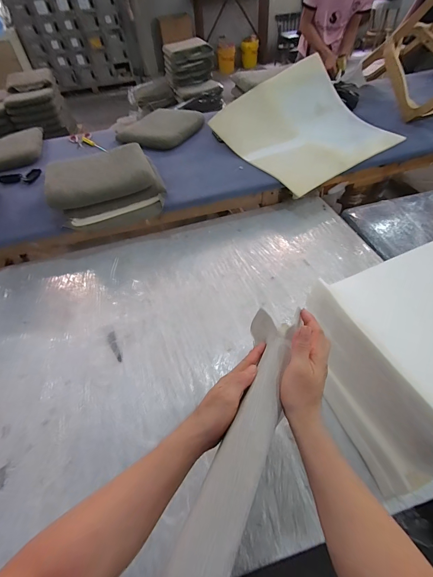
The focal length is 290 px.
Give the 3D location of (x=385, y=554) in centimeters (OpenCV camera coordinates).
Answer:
(16.9, 26.7, 29.1)

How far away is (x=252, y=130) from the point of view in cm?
152.7

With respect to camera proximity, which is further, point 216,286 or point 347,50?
point 347,50

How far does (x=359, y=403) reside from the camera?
67.0 centimetres

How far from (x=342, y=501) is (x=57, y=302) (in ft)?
3.682

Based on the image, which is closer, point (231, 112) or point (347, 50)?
point (231, 112)

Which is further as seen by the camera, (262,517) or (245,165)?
(245,165)

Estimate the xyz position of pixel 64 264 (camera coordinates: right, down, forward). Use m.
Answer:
(-0.668, -0.104, 1.278)

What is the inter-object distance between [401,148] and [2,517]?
1998mm

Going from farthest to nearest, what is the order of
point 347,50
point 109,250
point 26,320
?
1. point 347,50
2. point 109,250
3. point 26,320

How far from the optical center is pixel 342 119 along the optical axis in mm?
1487

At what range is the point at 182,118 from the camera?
5.572ft

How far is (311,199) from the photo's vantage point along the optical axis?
144.4 centimetres

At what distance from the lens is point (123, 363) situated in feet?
3.089

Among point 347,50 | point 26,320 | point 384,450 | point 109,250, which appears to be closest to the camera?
point 384,450

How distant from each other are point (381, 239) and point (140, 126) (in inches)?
54.59

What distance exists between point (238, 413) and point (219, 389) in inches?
1.61

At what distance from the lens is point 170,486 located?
37.7cm

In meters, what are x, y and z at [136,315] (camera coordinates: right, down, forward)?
(-0.290, 0.099, 1.057)

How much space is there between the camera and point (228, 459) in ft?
1.197

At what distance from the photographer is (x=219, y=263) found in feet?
3.965

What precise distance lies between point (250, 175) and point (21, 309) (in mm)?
1142

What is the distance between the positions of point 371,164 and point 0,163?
188.7cm
